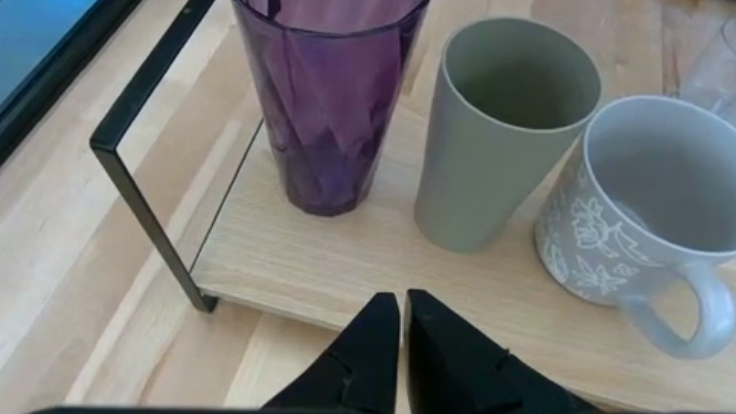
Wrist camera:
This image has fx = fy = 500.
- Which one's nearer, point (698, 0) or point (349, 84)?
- Point (349, 84) is closer to the camera.
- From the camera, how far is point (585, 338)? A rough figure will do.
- Point (585, 338) sits about 12 in away.
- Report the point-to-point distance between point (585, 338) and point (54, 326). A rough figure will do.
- I get 13 in.
